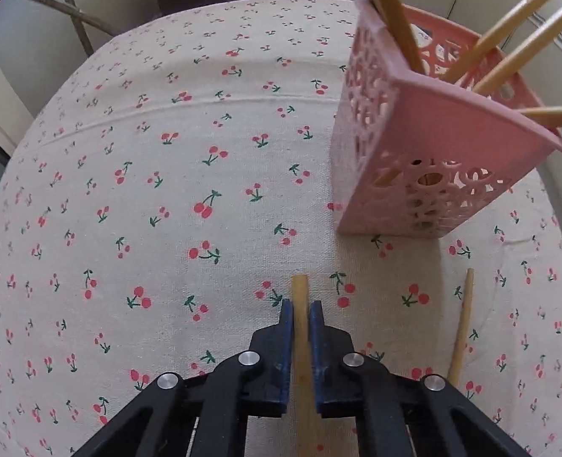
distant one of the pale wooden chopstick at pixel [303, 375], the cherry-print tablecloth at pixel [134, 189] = The cherry-print tablecloth
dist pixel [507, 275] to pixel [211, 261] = 7.6 in
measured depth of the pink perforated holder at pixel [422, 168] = 3.1 in
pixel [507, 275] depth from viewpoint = 5.0 in
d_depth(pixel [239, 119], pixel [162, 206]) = 1.0 in
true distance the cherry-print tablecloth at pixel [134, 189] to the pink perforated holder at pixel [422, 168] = 6.3 in
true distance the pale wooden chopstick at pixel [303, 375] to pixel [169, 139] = 6.7 in
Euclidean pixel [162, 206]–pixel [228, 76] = 4.9 in
